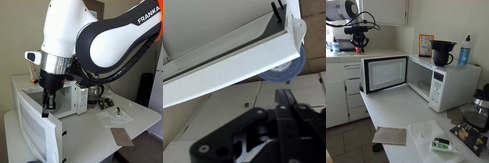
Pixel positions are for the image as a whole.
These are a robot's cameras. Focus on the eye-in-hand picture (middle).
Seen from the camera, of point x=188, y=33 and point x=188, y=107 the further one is point x=188, y=107.
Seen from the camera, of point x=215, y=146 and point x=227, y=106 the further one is point x=227, y=106.
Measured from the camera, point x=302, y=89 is 111 centimetres away.
